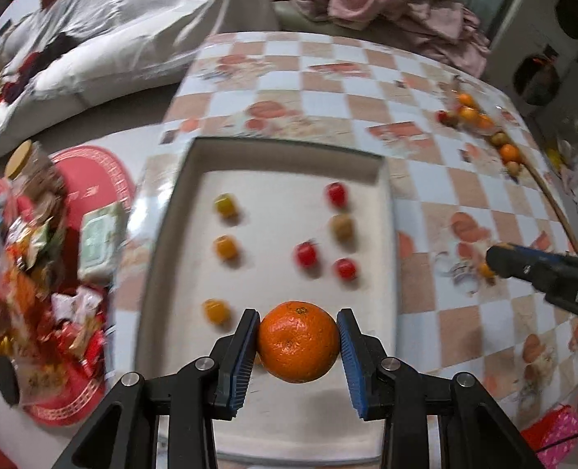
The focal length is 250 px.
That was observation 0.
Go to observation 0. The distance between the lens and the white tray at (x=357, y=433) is 7in.
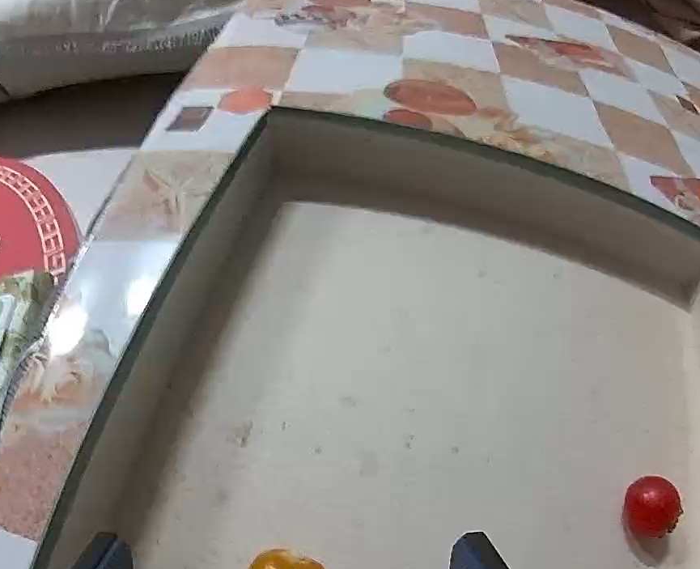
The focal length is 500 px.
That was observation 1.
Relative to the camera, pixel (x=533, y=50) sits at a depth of 14in.
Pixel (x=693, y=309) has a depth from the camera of 8in.
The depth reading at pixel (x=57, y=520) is 4in.
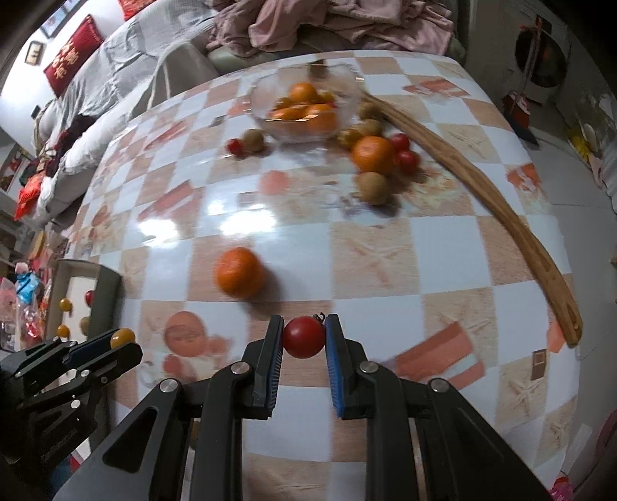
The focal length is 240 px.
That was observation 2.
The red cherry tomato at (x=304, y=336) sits 4in from the camera.
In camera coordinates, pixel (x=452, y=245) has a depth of 6in.
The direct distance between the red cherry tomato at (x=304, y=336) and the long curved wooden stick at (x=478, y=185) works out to 8in.
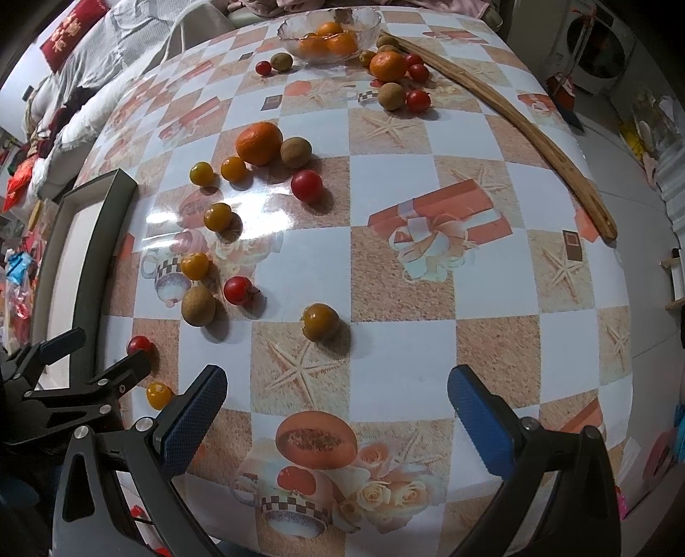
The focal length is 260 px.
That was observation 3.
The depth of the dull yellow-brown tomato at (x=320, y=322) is 6in.
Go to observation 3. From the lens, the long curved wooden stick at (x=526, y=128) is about 6in away.
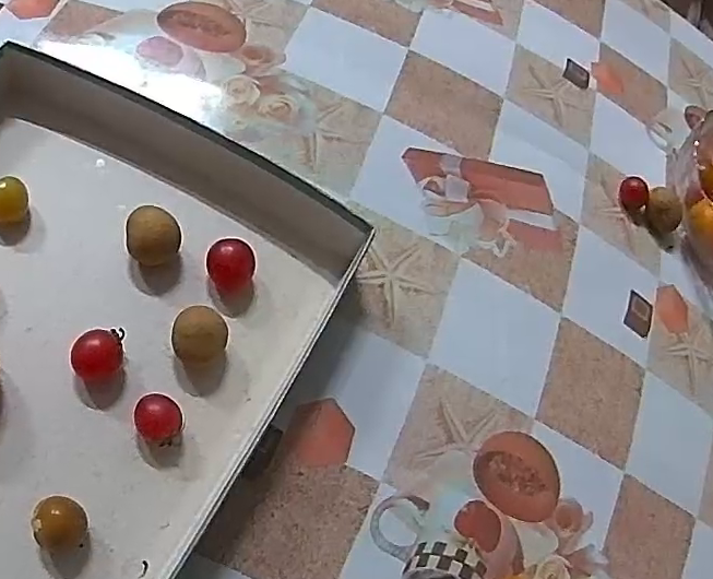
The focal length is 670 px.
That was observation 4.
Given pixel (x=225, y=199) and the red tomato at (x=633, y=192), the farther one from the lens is the red tomato at (x=633, y=192).
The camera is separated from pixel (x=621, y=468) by 13in.
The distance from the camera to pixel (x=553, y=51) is 18in.
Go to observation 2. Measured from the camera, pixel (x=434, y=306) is 6in away.
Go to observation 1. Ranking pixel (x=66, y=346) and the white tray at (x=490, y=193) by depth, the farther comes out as the white tray at (x=490, y=193).
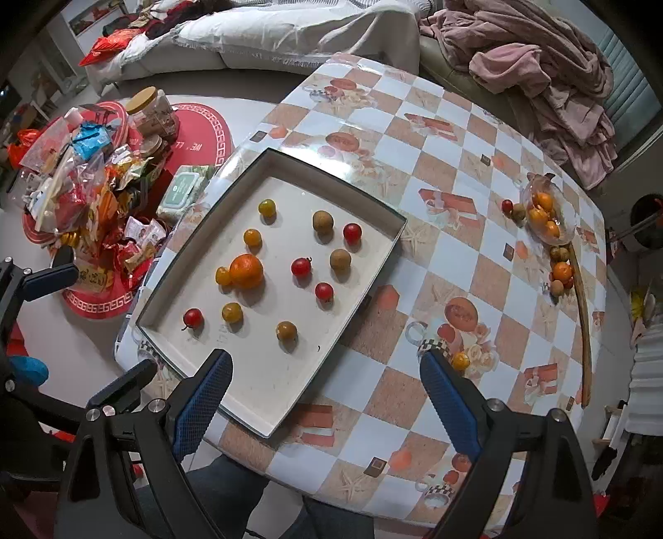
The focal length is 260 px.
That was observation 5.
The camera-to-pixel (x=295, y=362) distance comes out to 11in.
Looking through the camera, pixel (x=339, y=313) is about 11in away.
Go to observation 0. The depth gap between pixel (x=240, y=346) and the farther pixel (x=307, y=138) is 8in.
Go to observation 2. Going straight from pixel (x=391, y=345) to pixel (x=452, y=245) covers 4in.
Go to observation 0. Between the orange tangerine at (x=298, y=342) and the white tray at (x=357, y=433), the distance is 6in.
